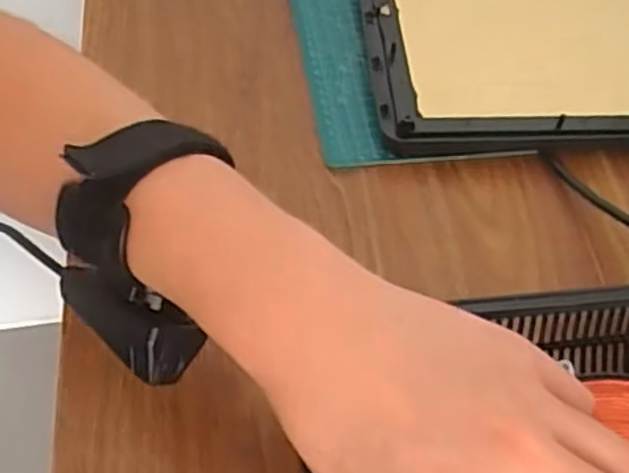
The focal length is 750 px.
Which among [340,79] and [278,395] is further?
[340,79]

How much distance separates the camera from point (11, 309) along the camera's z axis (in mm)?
1203

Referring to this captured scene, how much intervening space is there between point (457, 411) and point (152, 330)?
0.452 feet

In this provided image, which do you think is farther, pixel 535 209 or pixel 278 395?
pixel 535 209

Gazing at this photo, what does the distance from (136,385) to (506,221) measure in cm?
24.1

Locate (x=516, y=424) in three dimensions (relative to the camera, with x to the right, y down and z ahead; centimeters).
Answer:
(6.7, 6.2, 23.9)

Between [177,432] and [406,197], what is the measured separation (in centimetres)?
20.0

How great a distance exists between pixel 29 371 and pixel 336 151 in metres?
0.904

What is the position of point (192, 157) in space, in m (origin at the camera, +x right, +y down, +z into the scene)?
(-0.047, -0.030, 0.299)

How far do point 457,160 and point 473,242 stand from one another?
0.059 meters

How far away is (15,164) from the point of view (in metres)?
0.340

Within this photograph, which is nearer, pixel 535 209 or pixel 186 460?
pixel 186 460

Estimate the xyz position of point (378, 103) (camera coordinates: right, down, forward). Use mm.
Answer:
(44, -89, 509)

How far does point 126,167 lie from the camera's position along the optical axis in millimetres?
283

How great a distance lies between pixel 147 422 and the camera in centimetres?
37.7

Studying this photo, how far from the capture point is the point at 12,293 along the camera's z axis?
1.168 metres

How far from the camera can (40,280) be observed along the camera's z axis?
115.2 centimetres

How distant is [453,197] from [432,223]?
0.078ft

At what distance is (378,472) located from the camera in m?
0.245

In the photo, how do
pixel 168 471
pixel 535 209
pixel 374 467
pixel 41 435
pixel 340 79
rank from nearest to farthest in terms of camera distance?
pixel 374 467
pixel 168 471
pixel 535 209
pixel 340 79
pixel 41 435

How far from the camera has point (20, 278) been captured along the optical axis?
1.141 m

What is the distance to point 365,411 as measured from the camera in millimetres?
242

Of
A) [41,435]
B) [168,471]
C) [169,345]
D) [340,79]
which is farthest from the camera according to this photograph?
[41,435]
